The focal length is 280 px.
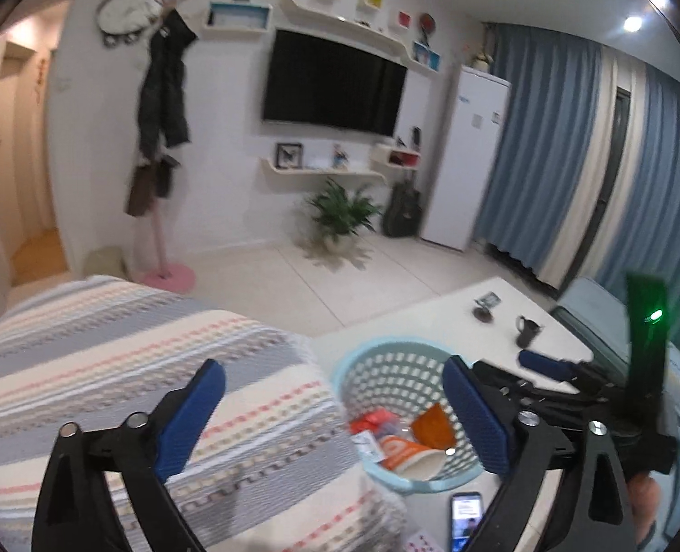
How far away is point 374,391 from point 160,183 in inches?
52.38

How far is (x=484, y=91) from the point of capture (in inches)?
68.26

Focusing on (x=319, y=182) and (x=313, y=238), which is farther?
(x=313, y=238)

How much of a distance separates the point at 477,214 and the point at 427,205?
0.477 m

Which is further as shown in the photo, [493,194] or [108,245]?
[493,194]

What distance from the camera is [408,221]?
2.511 metres

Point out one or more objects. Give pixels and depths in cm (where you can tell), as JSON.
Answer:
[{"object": "striped cover", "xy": [129, 374], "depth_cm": 21.9}, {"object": "phone", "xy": [466, 518]}]

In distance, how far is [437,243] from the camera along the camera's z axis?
2.531 m

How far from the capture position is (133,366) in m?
0.229

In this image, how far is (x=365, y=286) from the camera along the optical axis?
5.842ft

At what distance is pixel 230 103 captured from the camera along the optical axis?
4.326 ft

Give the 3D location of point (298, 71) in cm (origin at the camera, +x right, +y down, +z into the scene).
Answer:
(-24.3, -124.4, 136.2)

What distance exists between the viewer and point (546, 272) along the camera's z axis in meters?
2.022

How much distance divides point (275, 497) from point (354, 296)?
59.65 inches

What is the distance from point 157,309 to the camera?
30.6 cm

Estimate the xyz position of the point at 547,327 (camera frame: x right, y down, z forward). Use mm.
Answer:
(934, 225, 996)

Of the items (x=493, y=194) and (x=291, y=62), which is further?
(x=493, y=194)

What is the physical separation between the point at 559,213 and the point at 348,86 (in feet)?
6.464
